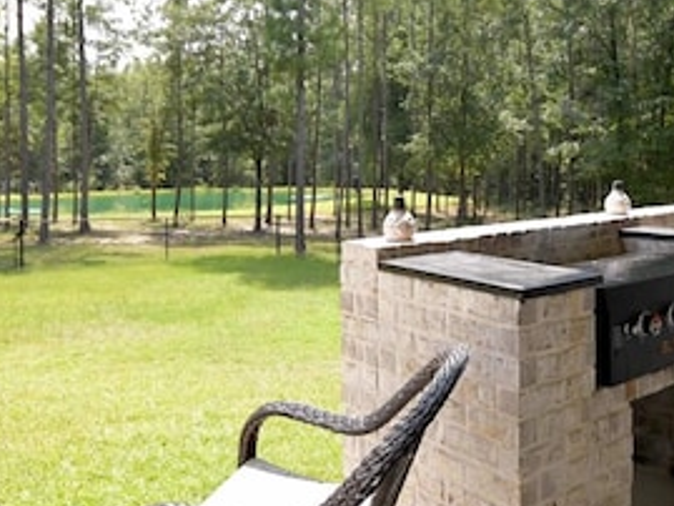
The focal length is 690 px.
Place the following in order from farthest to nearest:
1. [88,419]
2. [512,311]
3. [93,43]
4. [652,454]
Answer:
1. [93,43]
2. [88,419]
3. [652,454]
4. [512,311]

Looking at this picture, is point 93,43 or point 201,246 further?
point 93,43

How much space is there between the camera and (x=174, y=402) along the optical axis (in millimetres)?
4670

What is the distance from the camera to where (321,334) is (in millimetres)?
6790

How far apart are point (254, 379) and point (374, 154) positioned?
17.0 m

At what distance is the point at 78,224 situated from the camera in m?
18.5

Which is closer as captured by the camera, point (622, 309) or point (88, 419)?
point (622, 309)

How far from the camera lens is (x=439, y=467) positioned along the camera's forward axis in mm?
1961

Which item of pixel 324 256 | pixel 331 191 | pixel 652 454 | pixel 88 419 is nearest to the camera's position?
pixel 652 454

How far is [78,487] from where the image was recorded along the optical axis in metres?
3.35

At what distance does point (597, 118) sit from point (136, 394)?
1148cm

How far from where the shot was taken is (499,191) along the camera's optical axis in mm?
22032

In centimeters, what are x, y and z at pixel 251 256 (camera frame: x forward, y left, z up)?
(1356, 159, -1)

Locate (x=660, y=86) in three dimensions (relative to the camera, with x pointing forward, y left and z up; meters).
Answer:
(13.09, -6.49, 3.35)

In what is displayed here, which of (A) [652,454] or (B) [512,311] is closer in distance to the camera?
(B) [512,311]

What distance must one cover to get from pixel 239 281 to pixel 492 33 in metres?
10.4

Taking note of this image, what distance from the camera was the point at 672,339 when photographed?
2.05 meters

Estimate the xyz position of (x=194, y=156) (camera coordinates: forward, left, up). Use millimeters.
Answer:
(22925, 4630, 3276)

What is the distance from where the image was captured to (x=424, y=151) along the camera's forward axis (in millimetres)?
18157

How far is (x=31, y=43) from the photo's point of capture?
19357 mm

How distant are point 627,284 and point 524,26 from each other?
15.4 metres

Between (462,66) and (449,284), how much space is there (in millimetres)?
16691

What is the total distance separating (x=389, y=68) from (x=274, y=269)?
29.5ft
